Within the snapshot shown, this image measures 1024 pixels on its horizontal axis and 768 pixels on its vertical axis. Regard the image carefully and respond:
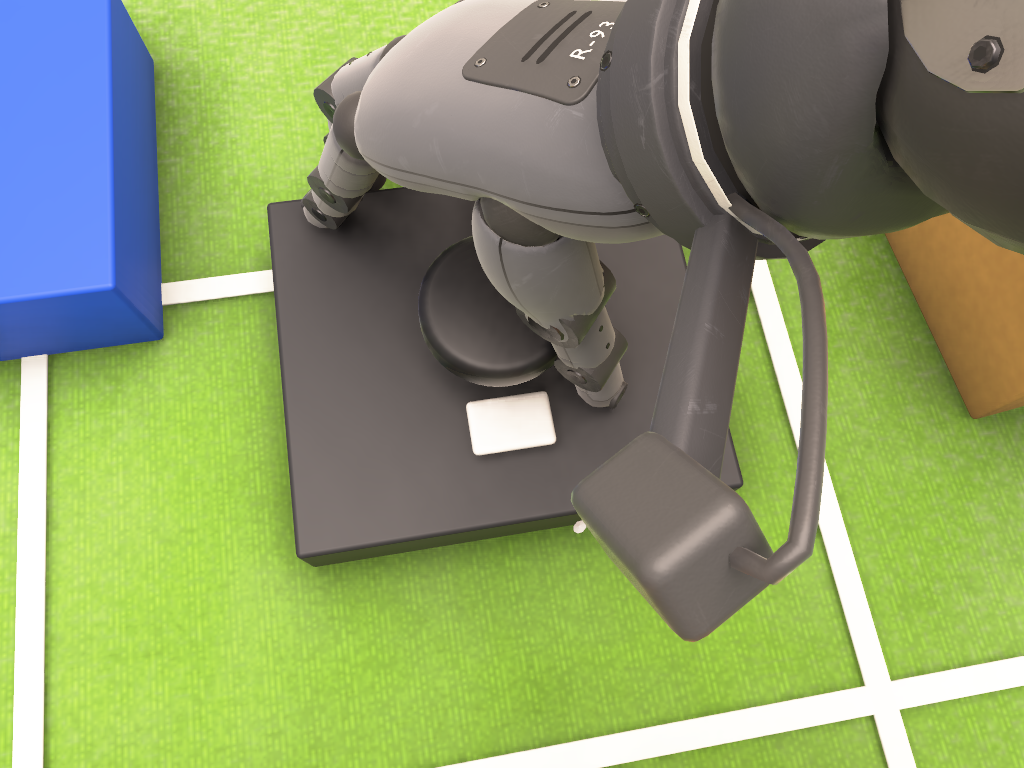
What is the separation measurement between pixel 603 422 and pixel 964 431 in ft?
0.52

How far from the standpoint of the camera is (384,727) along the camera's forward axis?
28.6cm

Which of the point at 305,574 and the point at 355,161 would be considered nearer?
the point at 355,161

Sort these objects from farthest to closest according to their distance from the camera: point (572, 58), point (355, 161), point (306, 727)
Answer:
1. point (306, 727)
2. point (355, 161)
3. point (572, 58)

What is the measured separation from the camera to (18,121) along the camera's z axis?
30.1 cm

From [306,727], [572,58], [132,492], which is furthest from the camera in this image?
[132,492]

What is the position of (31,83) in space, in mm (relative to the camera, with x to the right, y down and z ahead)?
(-182, -114, 306)

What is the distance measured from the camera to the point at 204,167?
1.165ft

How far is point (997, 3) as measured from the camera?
9.1 centimetres

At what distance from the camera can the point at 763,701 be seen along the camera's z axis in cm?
29.5

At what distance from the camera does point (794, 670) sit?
11.78 inches

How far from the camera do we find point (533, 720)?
28.9cm

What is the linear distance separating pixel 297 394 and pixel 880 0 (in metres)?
0.23

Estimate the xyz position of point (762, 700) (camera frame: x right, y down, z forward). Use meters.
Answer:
(0.091, 0.116, 0.295)

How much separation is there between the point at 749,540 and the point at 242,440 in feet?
0.82

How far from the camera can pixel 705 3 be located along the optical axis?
0.474ft

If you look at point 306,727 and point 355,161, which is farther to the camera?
point 306,727

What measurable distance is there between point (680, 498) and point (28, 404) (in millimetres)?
294

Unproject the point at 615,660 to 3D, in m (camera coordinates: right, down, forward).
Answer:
(0.038, 0.102, 0.297)

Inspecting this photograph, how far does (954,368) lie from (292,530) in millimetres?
276

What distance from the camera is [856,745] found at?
292 millimetres

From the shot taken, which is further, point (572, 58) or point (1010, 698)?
point (1010, 698)

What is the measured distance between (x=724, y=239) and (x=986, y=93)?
0.188 ft
